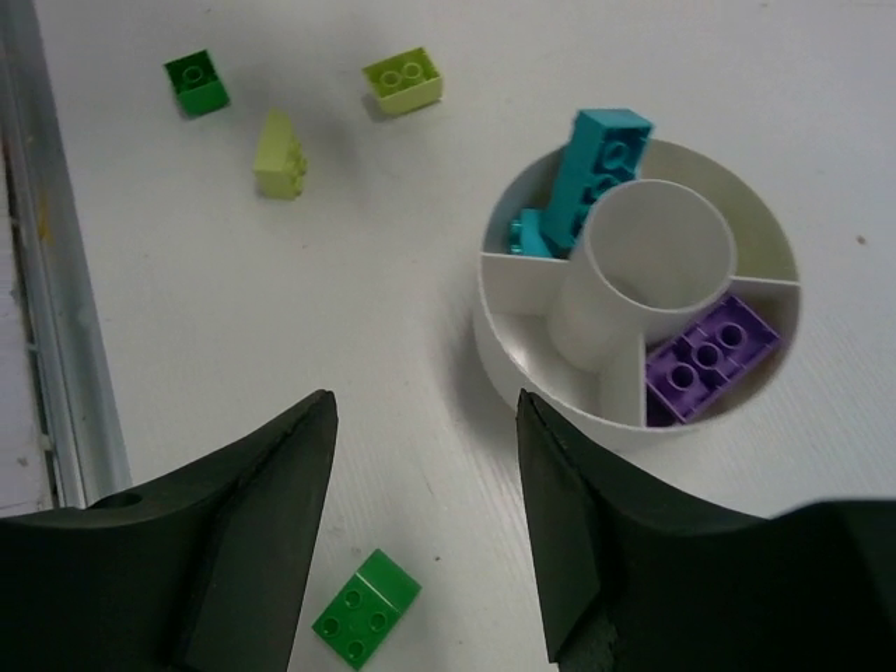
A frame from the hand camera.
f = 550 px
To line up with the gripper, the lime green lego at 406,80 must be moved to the right in this image.
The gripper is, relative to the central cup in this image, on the left.
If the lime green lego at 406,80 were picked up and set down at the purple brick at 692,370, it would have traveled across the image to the right.
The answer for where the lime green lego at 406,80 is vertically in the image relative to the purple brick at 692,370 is up.
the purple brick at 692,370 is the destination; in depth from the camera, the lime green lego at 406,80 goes closer
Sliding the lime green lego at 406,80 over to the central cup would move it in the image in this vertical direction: down.
